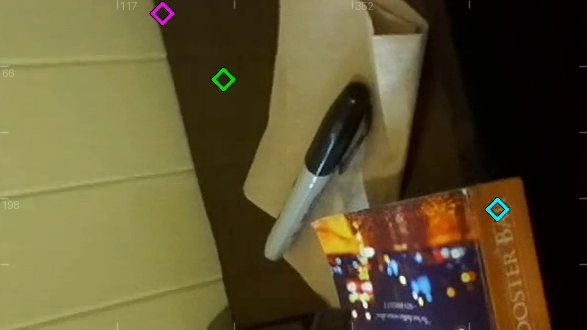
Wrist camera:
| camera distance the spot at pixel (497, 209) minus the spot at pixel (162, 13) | -27.5 centimetres |
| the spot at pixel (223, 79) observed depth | 46.0 centimetres |
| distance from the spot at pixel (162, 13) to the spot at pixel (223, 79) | 9.7 centimetres |
